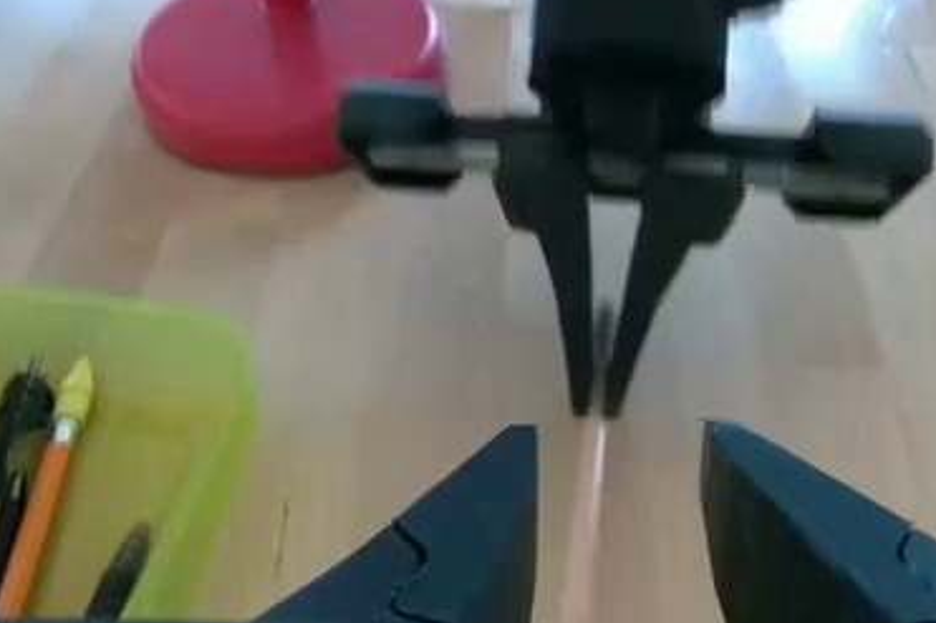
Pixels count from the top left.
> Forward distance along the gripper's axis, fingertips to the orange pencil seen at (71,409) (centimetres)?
15.0
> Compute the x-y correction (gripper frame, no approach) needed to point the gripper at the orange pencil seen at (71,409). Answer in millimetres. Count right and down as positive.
[-162, 67]
